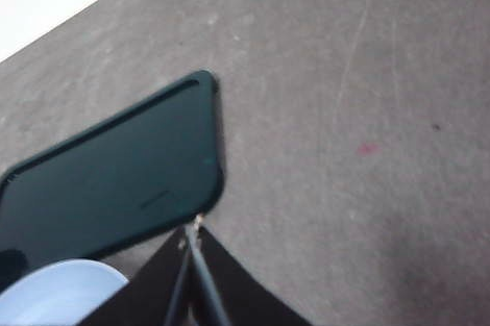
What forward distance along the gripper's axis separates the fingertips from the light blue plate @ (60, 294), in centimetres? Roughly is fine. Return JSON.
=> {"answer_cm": 16}
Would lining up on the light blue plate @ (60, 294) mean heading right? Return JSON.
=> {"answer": false}
